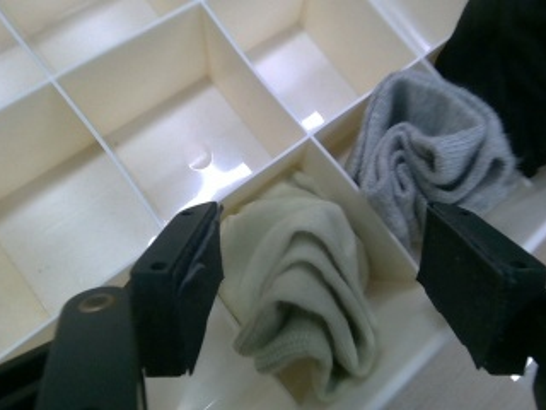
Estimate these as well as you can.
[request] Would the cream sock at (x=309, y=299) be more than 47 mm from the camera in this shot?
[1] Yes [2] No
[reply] 1
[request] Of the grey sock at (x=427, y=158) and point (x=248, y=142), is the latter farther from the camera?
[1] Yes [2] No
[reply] 1
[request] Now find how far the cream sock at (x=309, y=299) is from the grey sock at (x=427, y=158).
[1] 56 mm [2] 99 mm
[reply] 1
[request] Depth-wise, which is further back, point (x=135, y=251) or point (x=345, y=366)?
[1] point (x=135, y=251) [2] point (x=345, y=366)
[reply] 1
